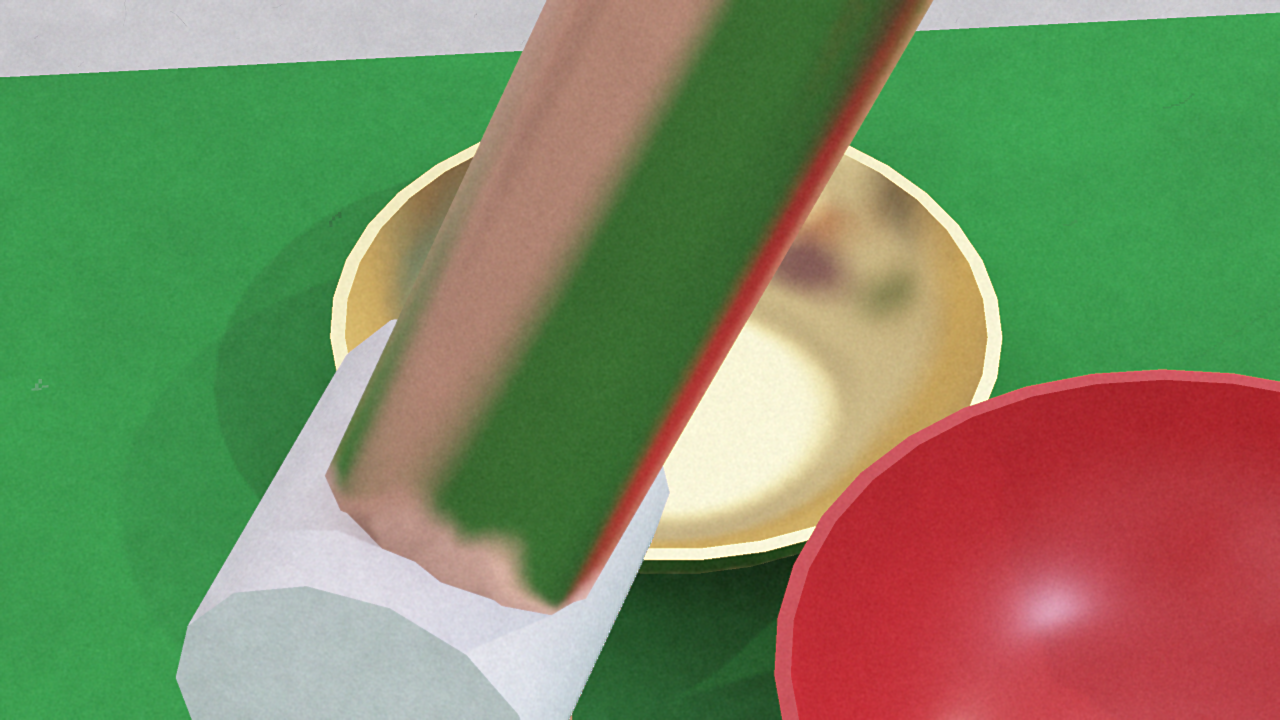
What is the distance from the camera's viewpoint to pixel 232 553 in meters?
0.497

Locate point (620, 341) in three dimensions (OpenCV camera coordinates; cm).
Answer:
(-0.2, -0.2, 43.9)

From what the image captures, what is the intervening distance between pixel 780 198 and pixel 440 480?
2.74 inches

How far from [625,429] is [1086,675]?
0.283 m

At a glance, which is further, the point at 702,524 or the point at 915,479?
the point at 702,524

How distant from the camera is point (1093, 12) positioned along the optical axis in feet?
6.295

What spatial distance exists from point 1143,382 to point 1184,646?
5.5 cm

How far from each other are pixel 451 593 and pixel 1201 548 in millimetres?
283

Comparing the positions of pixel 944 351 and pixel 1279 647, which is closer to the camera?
pixel 1279 647

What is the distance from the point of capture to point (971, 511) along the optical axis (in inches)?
28.09

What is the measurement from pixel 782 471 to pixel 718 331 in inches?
12.51

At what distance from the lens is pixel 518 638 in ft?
1.580

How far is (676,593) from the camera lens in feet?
2.426

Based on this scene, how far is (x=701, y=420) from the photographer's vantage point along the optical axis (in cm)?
77.2

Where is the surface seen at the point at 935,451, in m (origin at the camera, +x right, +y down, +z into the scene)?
(0.058, 0.018, 0.703)

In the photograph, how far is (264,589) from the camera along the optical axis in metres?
0.478

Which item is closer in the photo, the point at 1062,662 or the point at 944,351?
the point at 1062,662

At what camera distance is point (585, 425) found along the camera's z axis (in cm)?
45.2

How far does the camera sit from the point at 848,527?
0.688m

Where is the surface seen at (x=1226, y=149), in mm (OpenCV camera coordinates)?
(139, -50, 847)

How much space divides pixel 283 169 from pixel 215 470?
3.96 inches
